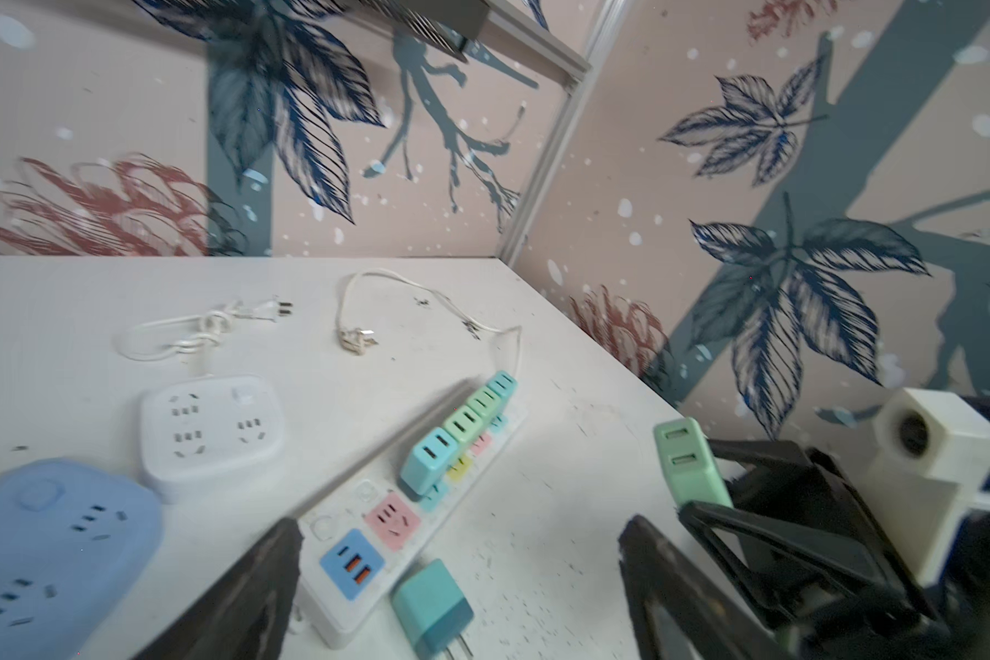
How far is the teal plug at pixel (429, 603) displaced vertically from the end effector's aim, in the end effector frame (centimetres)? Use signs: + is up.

-19.7

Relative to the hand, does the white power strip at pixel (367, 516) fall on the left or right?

left

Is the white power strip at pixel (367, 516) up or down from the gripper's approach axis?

down

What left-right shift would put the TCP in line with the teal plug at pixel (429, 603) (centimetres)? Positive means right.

-1.8

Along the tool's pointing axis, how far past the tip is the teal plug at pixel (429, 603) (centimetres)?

9.0

